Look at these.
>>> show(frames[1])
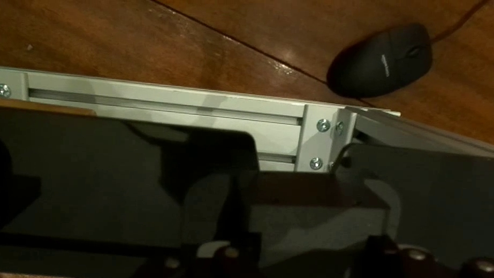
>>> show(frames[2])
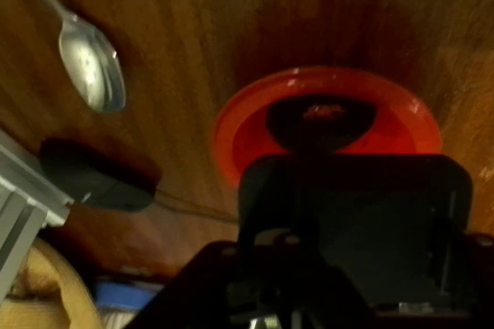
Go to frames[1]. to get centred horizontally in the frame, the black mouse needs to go left.
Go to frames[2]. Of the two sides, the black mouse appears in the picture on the left.
